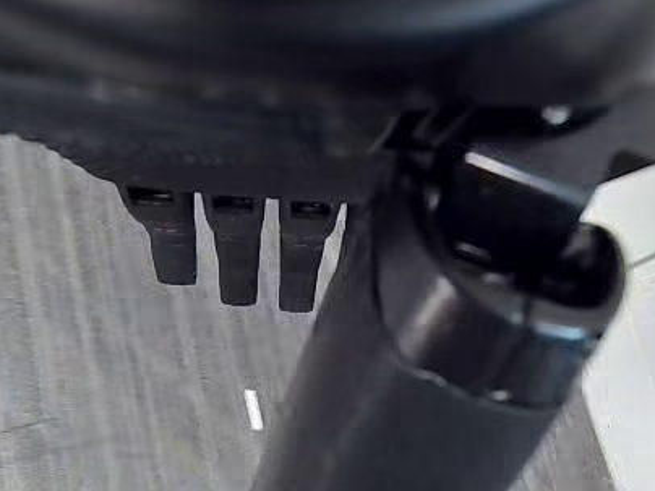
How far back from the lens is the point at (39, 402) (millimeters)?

566 mm.

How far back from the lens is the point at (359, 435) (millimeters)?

58 mm.

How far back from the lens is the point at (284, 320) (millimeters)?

625 mm.

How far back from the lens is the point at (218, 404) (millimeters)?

582 mm.

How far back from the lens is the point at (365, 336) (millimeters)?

55 mm.

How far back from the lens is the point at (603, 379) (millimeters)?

627 mm.

